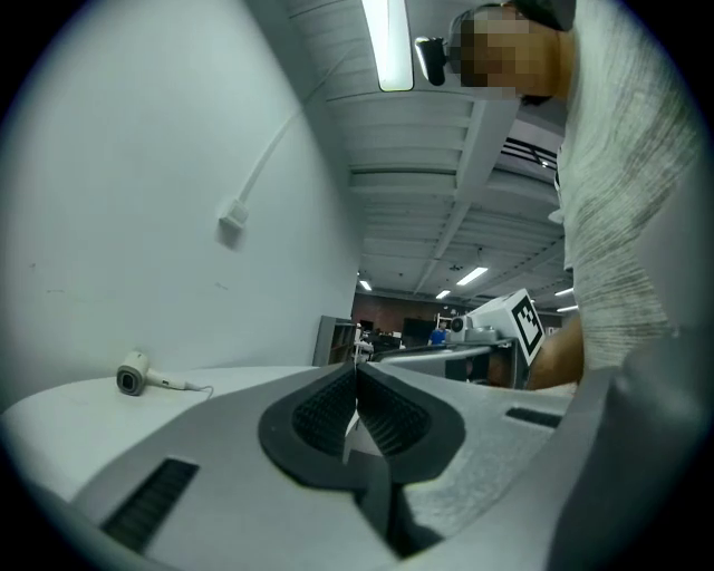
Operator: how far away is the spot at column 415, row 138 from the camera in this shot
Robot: approximately 112.9 cm
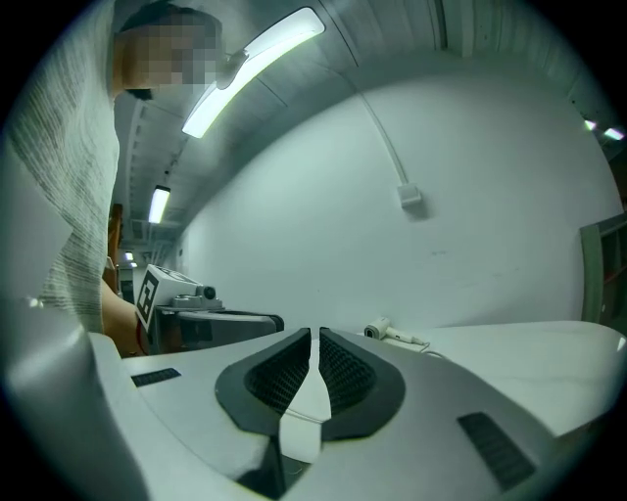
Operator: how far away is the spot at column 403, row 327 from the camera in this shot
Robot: approximately 53.7 cm
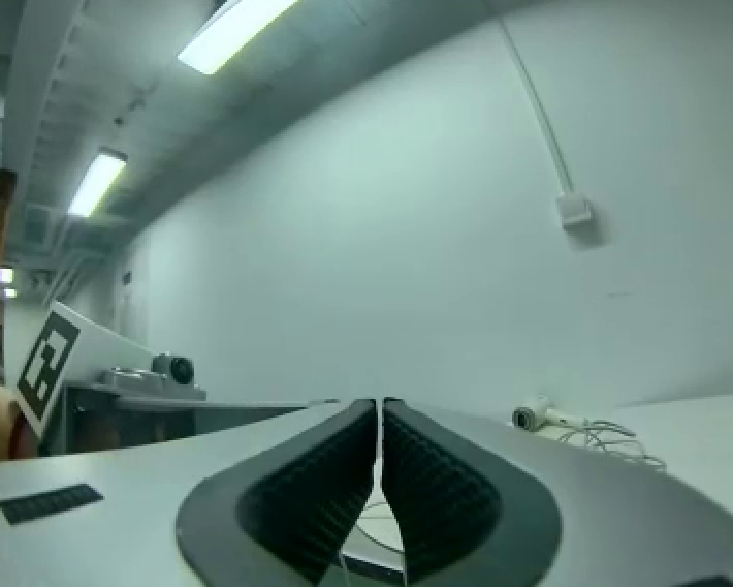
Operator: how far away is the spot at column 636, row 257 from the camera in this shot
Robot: approximately 67.4 cm
